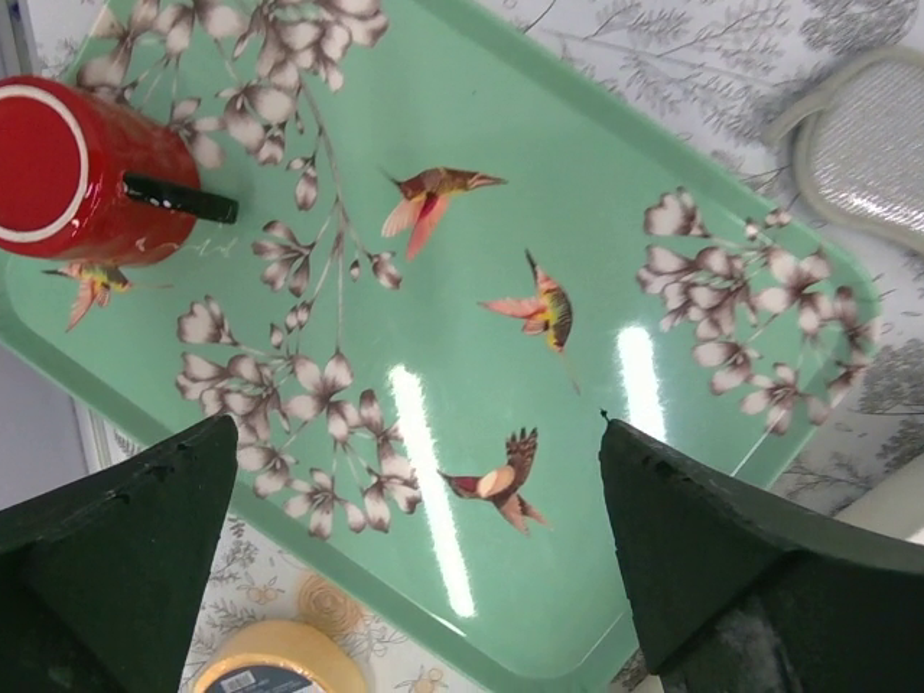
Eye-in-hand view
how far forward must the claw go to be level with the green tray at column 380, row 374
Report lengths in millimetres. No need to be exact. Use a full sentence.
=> The axial distance from the jaws to the green tray is 139 millimeters.
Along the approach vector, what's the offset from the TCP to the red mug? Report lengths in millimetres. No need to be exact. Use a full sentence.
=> In the pointing direction, the distance still to close between the jaws and the red mug is 158 millimeters.
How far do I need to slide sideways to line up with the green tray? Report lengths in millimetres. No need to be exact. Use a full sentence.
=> Seen from the wrist camera, the green tray is offset from the fingertips by 23 millimeters to the left.
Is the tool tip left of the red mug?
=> No.
